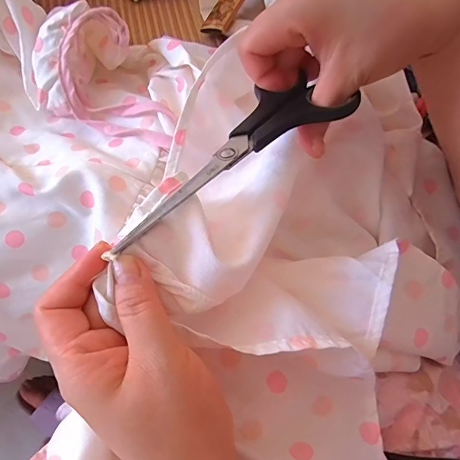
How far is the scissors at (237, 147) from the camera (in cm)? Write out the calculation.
Edge pixels: (109, 251), (360, 99)
Physical size across the view ≈ 15.4 cm
Size in the image = √((360 - 109)² + (251 - 99)²) = 293 px
Focal length ≈ 380 px
Depth = focal length × physical size / size in the image = 380 × 15.4 / 293 = 20.0 cm
